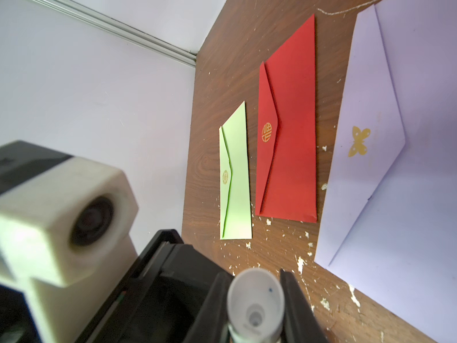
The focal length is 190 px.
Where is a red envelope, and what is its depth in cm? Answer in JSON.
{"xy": [292, 134], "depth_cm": 26.6}
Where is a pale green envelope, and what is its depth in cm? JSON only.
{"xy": [236, 186], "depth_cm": 38.2}
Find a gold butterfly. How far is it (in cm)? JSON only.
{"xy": [359, 146], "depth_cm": 18.3}
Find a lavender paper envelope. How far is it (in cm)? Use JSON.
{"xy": [441, 210], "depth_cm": 12.9}
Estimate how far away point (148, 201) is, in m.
0.674
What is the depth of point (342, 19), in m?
0.217
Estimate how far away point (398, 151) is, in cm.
15.5
